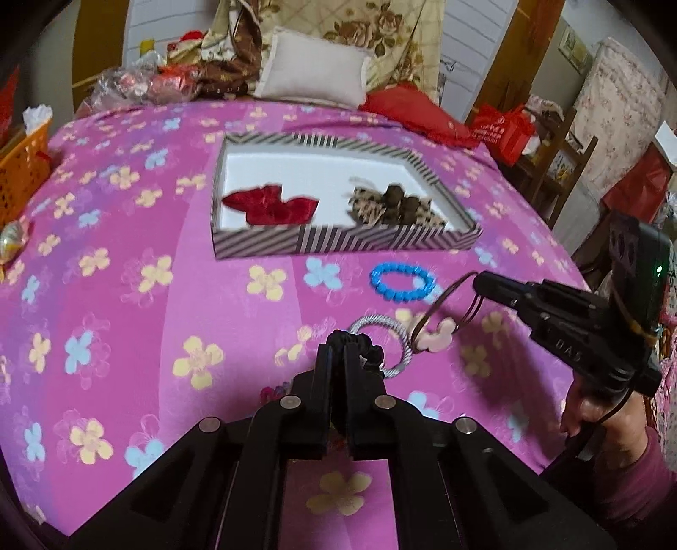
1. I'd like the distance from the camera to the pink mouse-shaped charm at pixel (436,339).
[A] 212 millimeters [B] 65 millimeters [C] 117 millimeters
[A]
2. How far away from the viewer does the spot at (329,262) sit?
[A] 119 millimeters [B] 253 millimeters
[B]
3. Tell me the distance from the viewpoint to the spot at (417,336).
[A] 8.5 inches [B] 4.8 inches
[A]
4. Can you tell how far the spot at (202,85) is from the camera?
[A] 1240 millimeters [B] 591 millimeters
[B]
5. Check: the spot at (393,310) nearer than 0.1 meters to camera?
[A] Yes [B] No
[B]
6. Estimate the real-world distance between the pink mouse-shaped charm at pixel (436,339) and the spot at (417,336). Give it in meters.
0.017 meters
